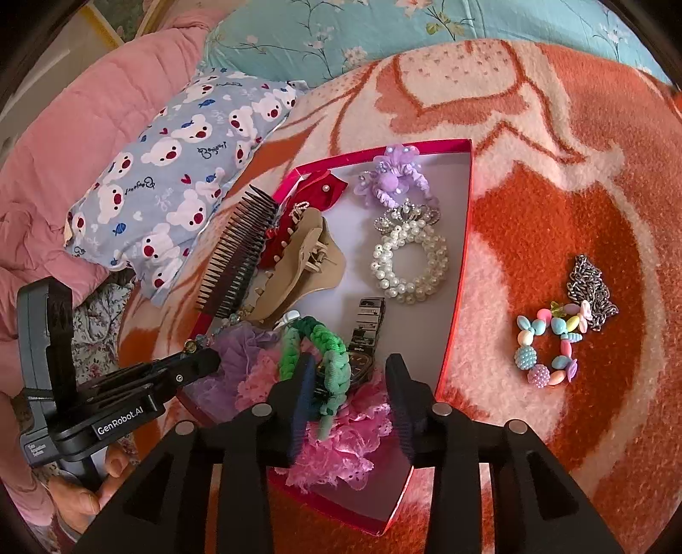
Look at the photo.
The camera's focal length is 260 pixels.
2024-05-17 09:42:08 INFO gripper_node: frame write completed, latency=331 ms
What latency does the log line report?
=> 331 ms
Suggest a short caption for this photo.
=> Sorting hair accessories on a bed
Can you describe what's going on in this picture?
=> A black gripper is held over an open box of hair accessories and jewelry on a patterned blanket, with a beaded bracelet and a chain lying off to the right.
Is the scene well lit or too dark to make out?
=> Well lit
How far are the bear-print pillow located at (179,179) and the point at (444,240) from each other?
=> 410 millimetres.
